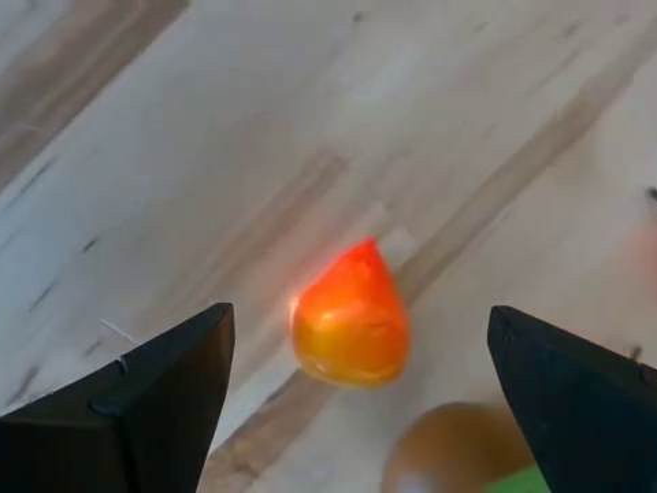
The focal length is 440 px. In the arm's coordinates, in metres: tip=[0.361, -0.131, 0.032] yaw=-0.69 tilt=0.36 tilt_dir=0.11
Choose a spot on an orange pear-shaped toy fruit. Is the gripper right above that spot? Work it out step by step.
Orange pear-shaped toy fruit: pixel (351, 334)
Where the gripper would land: (359, 327)
Error right in the image ≈ -0.004 m
Error up in the image ≈ 0.000 m
Image right, in the arm's axes = (cos(yaw), sin(yaw)) = (cos(-0.69), sin(-0.69)) = (0.771, -0.637)
Image up, in the arm's axes = (-sin(yaw), cos(yaw)) = (0.637, 0.771)
Move = error right * image right + error up * image up = -0.004 * (0.771, -0.637) + 0.000 * (0.637, 0.771) = (-0.003, 0.003) m
New position = tip + move = (0.361, -0.131) + (-0.003, 0.003) = (0.358, -0.128) m
Distance to move = sqrt((-0.003)^2 + 0.003^2) = 0.004 m
Lined up (within 0.02 m)? 0.004 < 0.02, so yes
